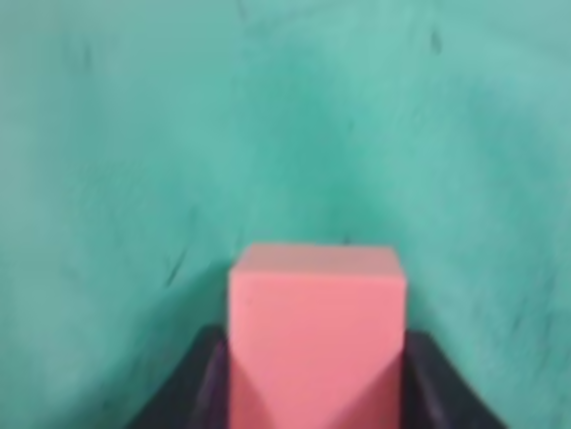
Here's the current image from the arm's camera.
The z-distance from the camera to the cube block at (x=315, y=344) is 10.9 cm.
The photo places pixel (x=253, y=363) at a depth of 10.6 cm.
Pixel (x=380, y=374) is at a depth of 10.5 cm.
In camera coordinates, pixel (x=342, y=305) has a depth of 11.0 cm.
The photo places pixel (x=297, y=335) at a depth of 11.0 cm.
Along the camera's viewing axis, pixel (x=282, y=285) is 11.0 cm out.
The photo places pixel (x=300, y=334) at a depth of 11.0 cm.
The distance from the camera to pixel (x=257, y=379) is 10.9 cm.
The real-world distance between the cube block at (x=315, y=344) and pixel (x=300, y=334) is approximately 0.3 cm.
